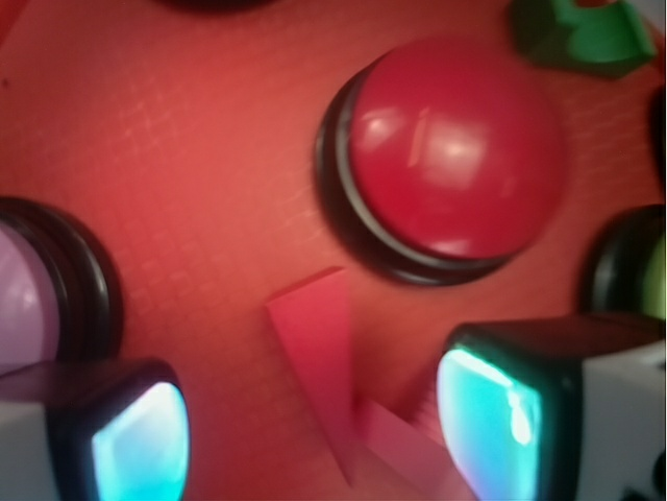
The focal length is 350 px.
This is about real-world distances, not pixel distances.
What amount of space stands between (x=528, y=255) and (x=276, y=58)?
12.6 centimetres

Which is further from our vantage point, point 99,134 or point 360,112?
point 99,134

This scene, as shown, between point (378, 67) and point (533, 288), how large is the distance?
10.2 centimetres

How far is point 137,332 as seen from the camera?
0.122 meters

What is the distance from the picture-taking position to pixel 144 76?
12.7 cm

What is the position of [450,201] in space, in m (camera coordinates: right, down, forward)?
(0.039, -0.016, 0.099)

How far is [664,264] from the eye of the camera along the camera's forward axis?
107 mm

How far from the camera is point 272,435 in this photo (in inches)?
4.86

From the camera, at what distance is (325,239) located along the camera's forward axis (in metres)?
0.129

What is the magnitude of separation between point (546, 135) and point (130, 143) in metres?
0.142

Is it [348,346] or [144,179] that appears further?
[144,179]

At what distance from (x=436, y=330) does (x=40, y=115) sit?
6.84 inches

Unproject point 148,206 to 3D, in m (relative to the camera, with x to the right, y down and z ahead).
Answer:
(-0.062, -0.018, 0.125)

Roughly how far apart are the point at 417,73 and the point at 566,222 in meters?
0.091

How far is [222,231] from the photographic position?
12.6 cm

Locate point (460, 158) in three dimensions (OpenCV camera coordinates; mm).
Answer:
(41, -28, 98)

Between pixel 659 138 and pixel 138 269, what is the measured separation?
23.7 cm

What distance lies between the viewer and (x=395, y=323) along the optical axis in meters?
0.128

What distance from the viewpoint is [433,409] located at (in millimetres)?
128

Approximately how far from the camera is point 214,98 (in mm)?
129
